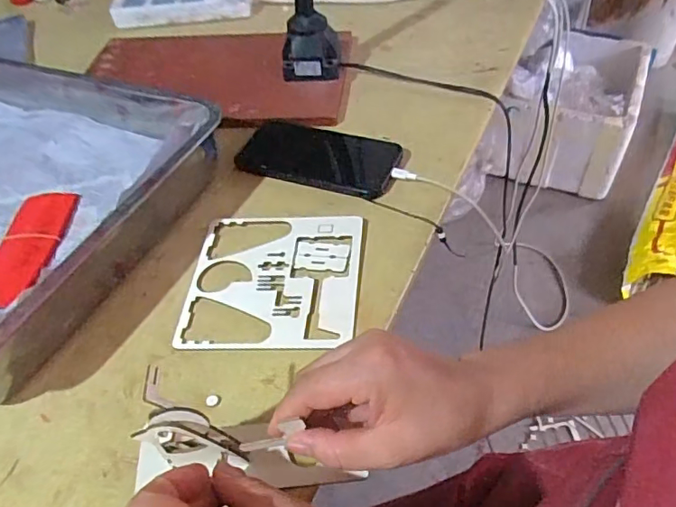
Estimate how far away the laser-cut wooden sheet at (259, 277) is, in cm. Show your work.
Opposite edges: (189, 283), (360, 282)
Real span ≈ 14.5 cm
Span in the image = sqrt((360 - 189)^2 + (283 - 282)^2) = 171 px
Focal length ≈ 520 px
Depth = focal length * real span / span in the image = 520 * 14.5 / 171 = 44.1 cm
